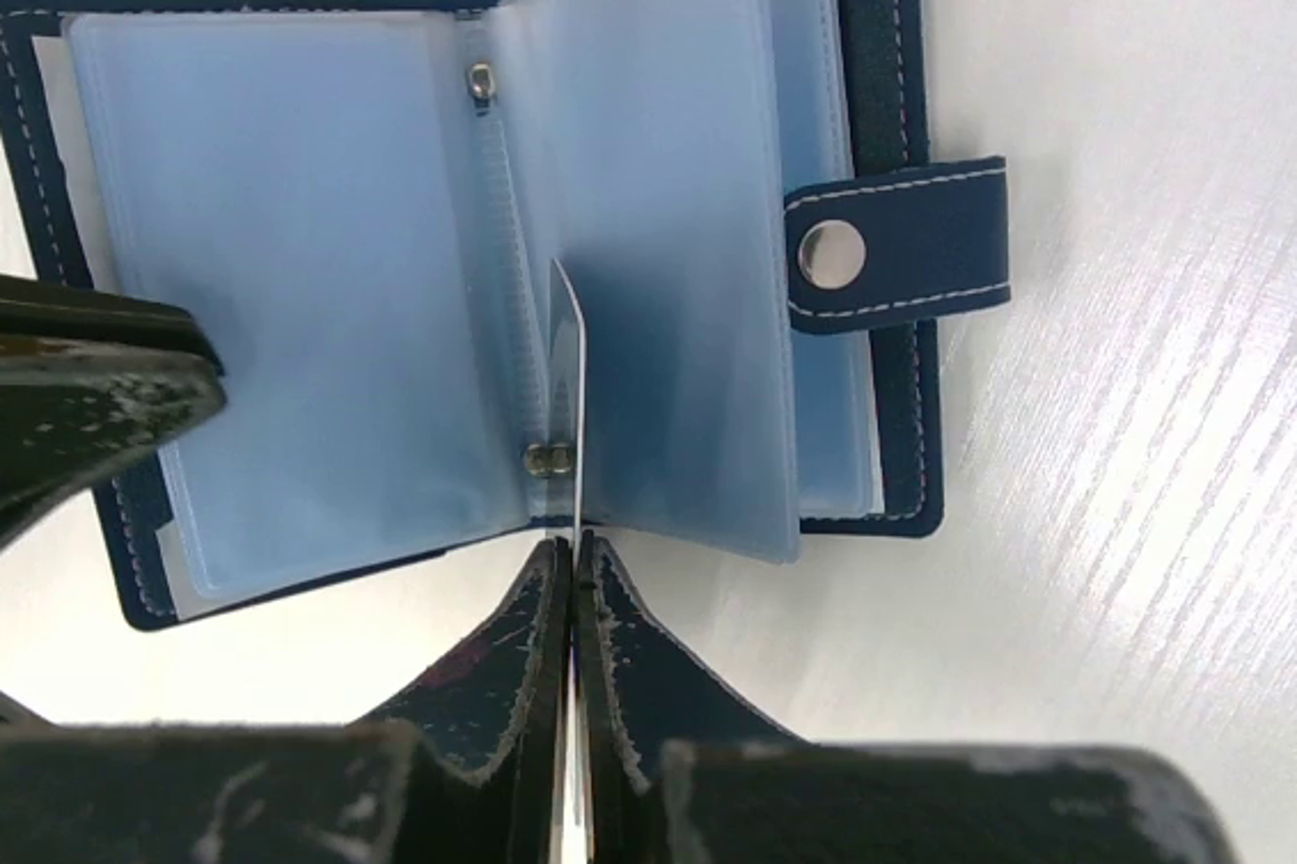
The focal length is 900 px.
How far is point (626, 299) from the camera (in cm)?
14.8
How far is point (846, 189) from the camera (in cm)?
13.0
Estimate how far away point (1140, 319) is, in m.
0.141
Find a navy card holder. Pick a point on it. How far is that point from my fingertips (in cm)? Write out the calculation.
Where the fingertips would meet: at (577, 560), depth ≈ 14.9 cm
Navy card holder: at (679, 122), depth ≈ 13.3 cm
Forward = object depth - fingertip depth = 13.3 - 14.9 = -1.6 cm
Right of the fingertips ≈ 1.5 cm
Down from the fingertips ≈ -6.7 cm
Straight-line distance = sqrt(forward^2 + right^2 + down^2) = sqrt((-1.6)^2 + 1.5^2 + (-6.7)^2) = 7.0 cm
